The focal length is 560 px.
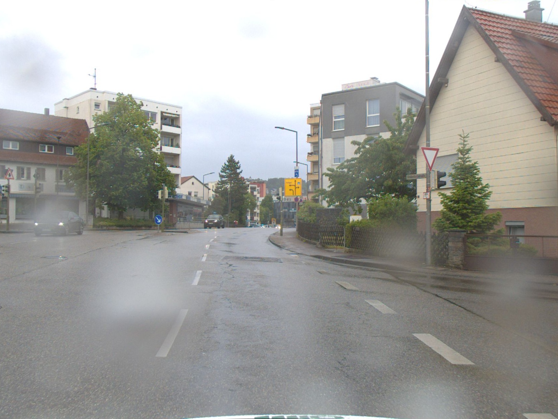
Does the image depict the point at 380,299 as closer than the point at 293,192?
Yes

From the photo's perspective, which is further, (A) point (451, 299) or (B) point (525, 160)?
(B) point (525, 160)

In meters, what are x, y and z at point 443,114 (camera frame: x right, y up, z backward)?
(6.80, 3.76, -23.34)

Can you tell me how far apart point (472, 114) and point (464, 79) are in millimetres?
1471

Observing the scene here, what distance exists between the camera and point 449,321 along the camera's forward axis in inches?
324

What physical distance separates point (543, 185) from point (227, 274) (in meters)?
11.5

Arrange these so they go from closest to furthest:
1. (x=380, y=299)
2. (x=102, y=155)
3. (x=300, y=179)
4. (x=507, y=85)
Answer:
(x=380, y=299) < (x=507, y=85) < (x=300, y=179) < (x=102, y=155)

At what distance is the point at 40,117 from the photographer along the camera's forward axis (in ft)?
223

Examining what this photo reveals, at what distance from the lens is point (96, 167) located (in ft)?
190

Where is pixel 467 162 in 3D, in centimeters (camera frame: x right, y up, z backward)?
(737, 173, -2211)

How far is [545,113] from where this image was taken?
59.7ft

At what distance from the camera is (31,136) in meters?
63.7

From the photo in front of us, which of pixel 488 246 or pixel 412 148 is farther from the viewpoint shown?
pixel 412 148

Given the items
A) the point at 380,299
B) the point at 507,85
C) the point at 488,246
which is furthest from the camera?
the point at 507,85

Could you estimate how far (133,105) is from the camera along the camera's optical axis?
201 ft

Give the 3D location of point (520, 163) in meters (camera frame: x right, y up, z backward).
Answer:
(8.41, 1.54, -19.74)

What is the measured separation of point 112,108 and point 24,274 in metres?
53.1

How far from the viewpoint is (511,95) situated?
20.1 metres

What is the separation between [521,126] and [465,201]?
154 inches

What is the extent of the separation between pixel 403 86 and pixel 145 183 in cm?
2808

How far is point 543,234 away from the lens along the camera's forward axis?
15356 millimetres

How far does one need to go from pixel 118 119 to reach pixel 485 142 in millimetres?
46875

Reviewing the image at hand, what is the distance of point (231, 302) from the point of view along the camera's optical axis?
9555 mm
